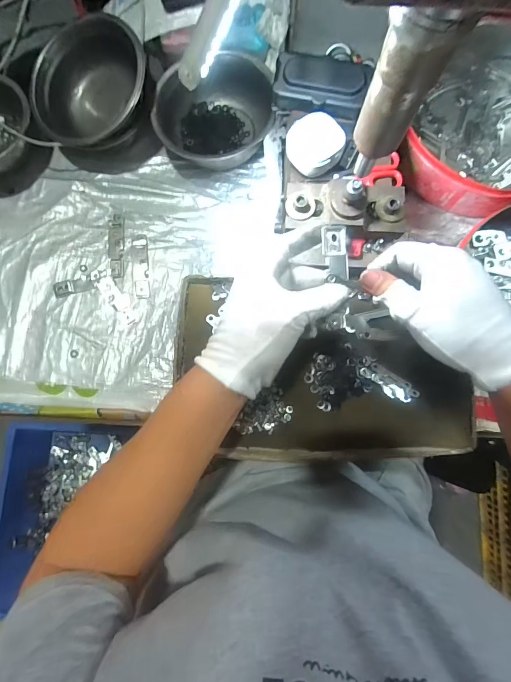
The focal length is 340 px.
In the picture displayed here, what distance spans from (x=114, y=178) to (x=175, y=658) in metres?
0.53

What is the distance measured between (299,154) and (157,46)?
0.29m

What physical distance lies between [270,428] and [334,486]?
92 millimetres

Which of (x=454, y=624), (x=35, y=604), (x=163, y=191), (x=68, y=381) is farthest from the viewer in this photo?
(x=163, y=191)

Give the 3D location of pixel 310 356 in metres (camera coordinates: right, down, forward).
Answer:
(0.059, 0.017, 0.371)

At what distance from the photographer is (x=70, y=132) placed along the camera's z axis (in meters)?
0.48

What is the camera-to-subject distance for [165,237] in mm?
476

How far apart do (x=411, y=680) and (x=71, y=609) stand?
0.21m

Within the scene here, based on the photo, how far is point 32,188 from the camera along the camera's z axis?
49.0cm

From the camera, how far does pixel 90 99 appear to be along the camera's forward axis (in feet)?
1.56

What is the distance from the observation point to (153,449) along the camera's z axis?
25.7 centimetres

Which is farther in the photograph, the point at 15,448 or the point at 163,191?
the point at 15,448

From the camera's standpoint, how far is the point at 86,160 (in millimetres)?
495

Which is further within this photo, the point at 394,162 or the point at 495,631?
the point at 394,162

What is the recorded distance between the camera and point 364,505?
0.32 m

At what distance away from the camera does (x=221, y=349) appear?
0.25 m

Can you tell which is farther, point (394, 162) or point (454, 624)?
point (394, 162)

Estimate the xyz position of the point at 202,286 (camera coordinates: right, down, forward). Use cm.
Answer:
(-6.0, -6.1, 39.0)

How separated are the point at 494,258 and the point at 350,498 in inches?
14.27

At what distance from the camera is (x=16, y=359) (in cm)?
44.7

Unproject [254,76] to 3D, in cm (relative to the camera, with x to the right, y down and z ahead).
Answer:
(-0.1, -39.0, 50.8)

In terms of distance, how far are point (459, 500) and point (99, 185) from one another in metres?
1.20

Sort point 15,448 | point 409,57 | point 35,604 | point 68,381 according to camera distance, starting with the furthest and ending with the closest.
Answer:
point 15,448 → point 68,381 → point 35,604 → point 409,57
